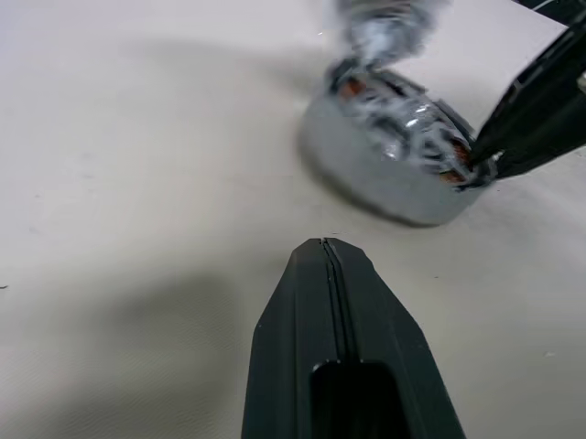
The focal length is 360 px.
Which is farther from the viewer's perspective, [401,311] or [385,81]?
[385,81]

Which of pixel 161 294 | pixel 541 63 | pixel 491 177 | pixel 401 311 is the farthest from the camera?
pixel 491 177

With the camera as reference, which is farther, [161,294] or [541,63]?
[541,63]

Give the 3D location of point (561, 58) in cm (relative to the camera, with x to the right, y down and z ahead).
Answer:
(10.1, -6.1, 13.4)

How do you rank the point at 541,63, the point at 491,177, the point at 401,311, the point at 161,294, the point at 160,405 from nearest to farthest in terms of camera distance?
the point at 401,311 < the point at 160,405 < the point at 161,294 < the point at 541,63 < the point at 491,177

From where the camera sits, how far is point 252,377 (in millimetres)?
60

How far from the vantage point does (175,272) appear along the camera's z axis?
0.397ft

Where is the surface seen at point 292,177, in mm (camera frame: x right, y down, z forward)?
(0, -20, 168)

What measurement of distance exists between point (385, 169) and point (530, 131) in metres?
0.06

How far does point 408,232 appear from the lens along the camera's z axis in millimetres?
166

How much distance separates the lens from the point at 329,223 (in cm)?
15.4

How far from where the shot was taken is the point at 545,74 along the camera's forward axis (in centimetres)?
13.9

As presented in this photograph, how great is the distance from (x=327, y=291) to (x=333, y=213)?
93 millimetres

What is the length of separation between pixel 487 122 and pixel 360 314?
143mm

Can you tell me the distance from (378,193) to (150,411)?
4.76 inches

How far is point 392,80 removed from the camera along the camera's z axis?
7.17 inches

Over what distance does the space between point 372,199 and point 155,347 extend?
109mm

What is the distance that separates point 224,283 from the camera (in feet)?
0.40

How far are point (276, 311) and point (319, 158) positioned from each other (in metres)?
0.12

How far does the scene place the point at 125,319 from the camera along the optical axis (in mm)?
107

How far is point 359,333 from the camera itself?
6.1 cm

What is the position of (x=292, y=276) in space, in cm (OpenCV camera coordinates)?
(0.0, 1.2, 7.5)

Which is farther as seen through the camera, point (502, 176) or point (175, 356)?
point (502, 176)
